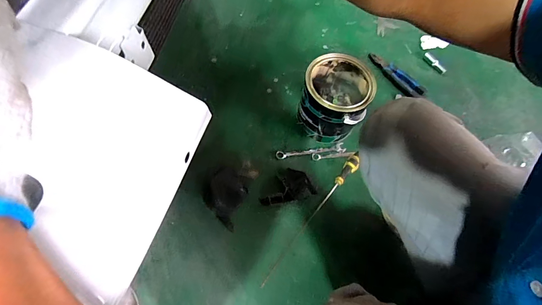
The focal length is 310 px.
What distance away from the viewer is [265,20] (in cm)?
106.9

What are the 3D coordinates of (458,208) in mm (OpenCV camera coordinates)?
(228, 68, 373)

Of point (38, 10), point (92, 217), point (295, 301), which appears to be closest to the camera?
point (92, 217)

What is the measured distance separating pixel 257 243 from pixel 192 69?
490 mm

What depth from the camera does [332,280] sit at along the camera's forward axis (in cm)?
64.3

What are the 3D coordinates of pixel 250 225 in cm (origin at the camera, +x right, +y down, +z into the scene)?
(-4.5, 16.1, 68.2)

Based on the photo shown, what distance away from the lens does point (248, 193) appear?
0.70 meters

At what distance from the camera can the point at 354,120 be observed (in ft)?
2.27

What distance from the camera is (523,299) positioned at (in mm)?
234

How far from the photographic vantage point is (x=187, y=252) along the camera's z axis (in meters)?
0.65

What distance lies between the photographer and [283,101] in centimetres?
85.5

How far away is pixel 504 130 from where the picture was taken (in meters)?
0.85

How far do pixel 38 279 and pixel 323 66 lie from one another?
72.8cm

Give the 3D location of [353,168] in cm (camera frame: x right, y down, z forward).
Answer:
(19.9, 4.0, 74.5)

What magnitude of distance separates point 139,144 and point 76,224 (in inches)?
2.40

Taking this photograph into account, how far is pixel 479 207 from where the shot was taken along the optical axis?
375 mm

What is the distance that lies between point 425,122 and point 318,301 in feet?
1.41

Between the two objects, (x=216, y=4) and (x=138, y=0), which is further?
(x=216, y=4)

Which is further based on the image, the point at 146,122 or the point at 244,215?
the point at 244,215

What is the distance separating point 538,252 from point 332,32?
83.5cm

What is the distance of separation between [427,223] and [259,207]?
375mm

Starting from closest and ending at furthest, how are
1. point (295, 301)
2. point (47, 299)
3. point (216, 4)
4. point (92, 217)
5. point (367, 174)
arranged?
point (47, 299) < point (92, 217) < point (367, 174) < point (295, 301) < point (216, 4)

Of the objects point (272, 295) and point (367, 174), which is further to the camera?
point (272, 295)
